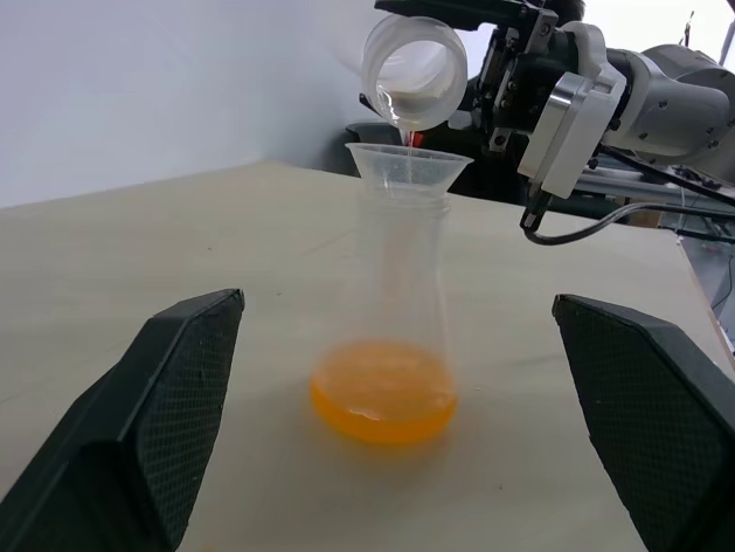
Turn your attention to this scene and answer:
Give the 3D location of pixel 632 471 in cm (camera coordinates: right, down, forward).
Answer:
(4.2, 3.1, 7.3)

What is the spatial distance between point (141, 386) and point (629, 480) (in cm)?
7.6

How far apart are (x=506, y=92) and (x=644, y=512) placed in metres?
0.216

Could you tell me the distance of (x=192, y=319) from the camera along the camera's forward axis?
74 millimetres

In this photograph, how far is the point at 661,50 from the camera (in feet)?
0.967

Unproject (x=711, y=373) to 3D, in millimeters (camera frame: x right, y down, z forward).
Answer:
(49, 14, 65)

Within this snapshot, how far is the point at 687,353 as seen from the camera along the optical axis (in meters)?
0.068

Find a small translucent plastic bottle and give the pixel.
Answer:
(399, 288)

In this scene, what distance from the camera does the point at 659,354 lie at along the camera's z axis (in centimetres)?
6.9

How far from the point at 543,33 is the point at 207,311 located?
0.765 feet

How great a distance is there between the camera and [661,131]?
0.268 m

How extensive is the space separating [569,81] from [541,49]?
0.032m

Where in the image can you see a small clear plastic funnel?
(408, 167)

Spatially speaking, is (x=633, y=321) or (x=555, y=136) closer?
(x=633, y=321)

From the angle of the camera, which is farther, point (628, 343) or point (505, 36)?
point (505, 36)

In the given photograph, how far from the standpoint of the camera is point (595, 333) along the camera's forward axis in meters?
0.086

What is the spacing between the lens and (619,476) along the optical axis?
0.251 feet

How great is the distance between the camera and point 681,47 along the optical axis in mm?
295
